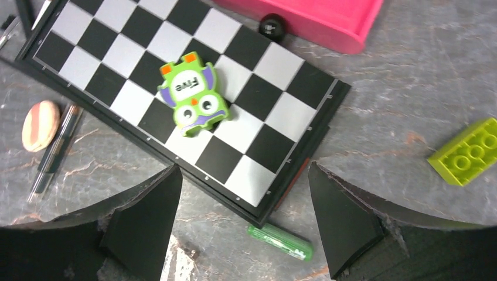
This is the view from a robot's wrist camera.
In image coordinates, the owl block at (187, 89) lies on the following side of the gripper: left.
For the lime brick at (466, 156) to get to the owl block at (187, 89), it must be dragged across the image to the left.
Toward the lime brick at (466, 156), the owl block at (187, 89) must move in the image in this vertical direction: down.
